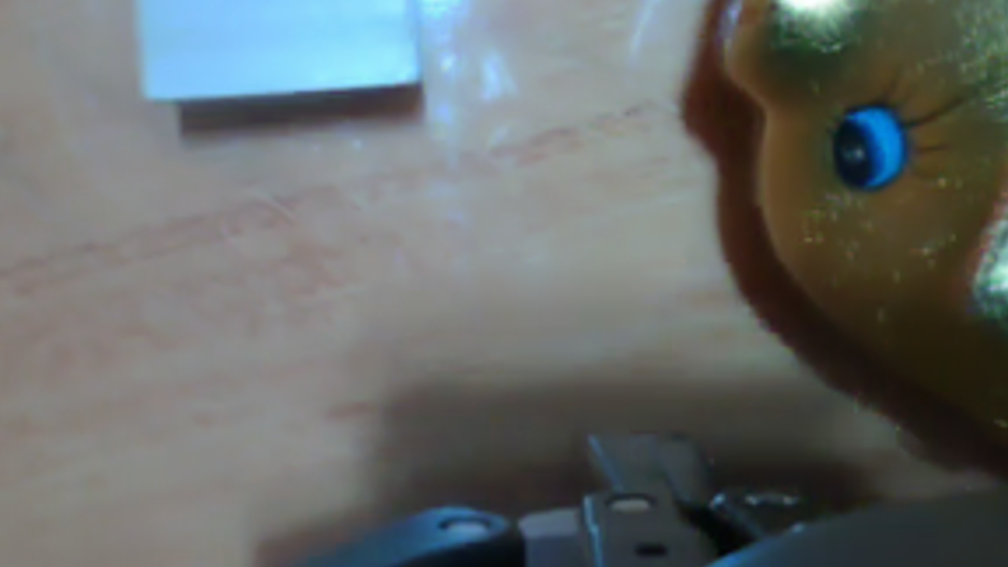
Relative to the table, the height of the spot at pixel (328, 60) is 1.9 inches.
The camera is 13.0 inches above the table.
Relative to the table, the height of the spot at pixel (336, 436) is 0.0 inches.
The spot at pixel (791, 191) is 2.4 inches above the table.
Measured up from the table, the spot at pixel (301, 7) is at 1.9 inches.
